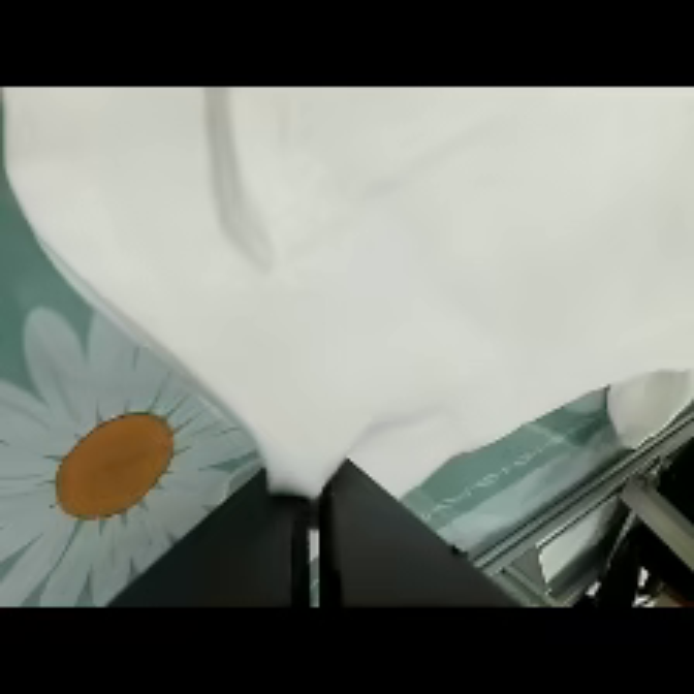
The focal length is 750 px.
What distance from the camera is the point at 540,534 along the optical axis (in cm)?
50.2

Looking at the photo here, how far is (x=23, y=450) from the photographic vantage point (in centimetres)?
18.9

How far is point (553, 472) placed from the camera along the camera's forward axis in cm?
48.2

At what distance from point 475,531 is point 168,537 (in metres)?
0.24

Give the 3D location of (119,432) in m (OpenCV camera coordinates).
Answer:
(-0.057, 0.020, 0.207)

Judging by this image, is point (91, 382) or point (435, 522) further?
point (435, 522)

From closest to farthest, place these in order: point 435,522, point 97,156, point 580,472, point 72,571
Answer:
point 97,156 → point 72,571 → point 435,522 → point 580,472

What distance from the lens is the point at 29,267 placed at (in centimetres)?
16.0

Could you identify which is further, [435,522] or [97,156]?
[435,522]

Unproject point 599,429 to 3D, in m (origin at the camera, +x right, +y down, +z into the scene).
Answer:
(0.183, 0.047, 0.494)

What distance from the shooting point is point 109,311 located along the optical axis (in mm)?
179

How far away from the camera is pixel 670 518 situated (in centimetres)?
56.6

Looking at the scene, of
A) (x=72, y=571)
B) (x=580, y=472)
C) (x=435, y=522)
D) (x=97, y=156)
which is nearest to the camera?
(x=97, y=156)

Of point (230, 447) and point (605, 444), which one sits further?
point (605, 444)

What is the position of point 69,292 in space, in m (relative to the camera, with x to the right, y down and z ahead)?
(-0.058, -0.015, 0.170)

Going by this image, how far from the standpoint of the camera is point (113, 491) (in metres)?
0.22

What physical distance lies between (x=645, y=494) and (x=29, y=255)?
53.9cm

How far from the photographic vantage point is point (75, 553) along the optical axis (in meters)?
0.22

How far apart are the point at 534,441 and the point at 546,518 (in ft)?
0.37

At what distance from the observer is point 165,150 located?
165 millimetres

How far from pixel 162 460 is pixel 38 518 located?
0.127 ft

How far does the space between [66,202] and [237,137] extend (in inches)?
1.65

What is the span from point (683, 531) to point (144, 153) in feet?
1.75
